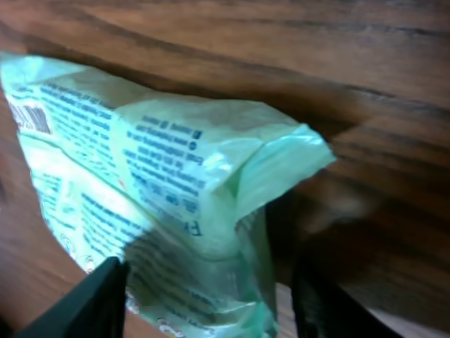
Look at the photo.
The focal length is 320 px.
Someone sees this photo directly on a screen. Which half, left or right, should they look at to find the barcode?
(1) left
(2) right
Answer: 1
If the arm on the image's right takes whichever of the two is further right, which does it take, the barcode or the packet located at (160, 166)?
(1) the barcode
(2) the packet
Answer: 2
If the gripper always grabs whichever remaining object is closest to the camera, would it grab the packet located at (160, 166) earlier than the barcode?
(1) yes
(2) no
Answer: 1
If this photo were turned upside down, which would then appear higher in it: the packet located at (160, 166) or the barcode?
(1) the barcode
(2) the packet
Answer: 2
